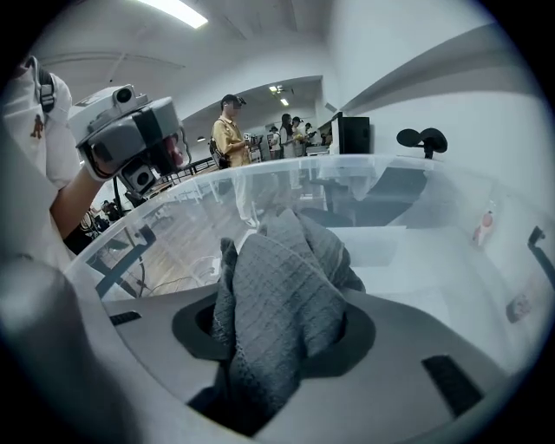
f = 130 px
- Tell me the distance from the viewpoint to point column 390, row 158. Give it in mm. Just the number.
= 133
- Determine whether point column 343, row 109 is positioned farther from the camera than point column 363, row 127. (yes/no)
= yes
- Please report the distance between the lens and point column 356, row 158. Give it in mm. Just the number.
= 149
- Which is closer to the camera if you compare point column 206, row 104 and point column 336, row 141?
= point column 336, row 141
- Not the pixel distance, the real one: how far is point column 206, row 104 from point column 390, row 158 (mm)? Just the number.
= 3452
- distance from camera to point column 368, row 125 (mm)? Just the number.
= 1019
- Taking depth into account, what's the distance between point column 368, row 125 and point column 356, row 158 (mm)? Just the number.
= 1518
